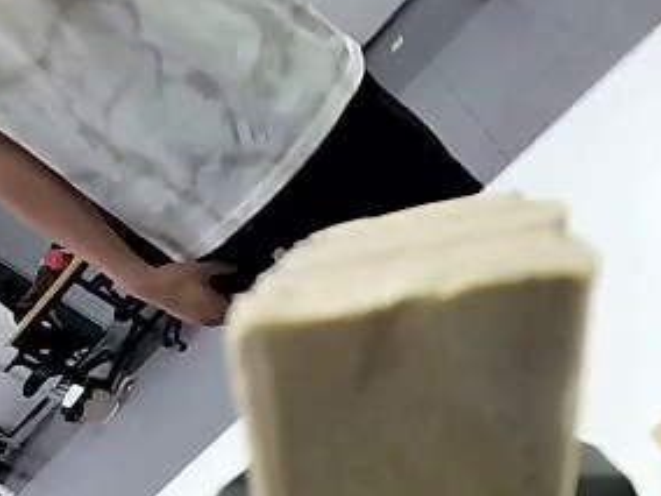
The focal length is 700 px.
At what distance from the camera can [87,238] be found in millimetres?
913

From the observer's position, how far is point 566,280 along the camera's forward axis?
0.05m

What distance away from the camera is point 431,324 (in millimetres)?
51

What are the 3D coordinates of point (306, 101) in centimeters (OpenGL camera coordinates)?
(-2.3, 15.5, -81.6)

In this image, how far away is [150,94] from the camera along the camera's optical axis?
2.640 feet

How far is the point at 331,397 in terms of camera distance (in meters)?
0.05

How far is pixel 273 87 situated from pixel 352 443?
777mm

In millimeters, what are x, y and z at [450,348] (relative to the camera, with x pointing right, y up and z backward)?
(9, -7, -51)

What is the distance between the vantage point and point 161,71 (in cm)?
79.6

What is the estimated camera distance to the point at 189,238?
86.7 centimetres

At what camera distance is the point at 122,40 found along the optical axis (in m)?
0.79

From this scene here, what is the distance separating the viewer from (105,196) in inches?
34.20

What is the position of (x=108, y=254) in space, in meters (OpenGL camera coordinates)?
(-0.262, -0.014, -0.918)
